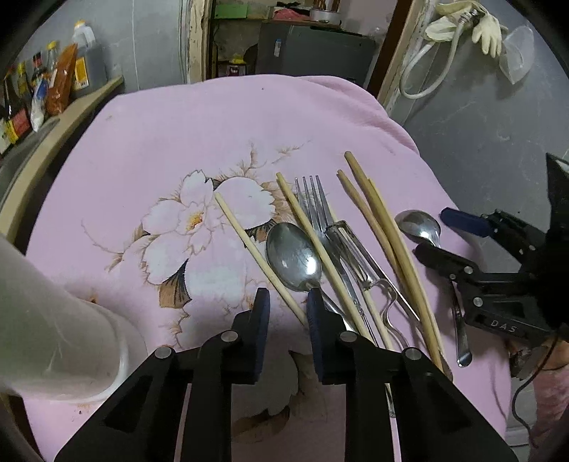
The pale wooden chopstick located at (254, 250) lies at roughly 13.9 cm from the camera.
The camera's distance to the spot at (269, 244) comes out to 13.9 cm.
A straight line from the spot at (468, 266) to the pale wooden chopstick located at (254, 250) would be 15.5 cm long.
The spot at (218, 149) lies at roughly 18.7 cm from the camera.
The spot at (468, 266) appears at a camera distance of 11.6 cm.
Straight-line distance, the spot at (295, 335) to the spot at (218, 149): 17.2 cm.
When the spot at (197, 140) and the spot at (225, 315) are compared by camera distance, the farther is the spot at (197, 140).
